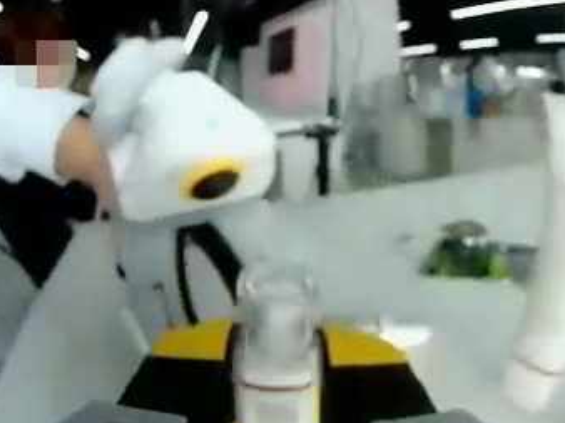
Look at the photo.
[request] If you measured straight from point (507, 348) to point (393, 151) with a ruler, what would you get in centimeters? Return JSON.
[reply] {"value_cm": 334.6}
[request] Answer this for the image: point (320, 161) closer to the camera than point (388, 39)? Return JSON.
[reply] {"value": true}
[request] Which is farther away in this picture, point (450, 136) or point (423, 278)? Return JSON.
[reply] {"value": "point (450, 136)"}
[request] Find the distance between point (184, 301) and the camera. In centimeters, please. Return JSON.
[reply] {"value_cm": 16.8}
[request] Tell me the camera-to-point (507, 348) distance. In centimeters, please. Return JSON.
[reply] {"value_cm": 22.4}
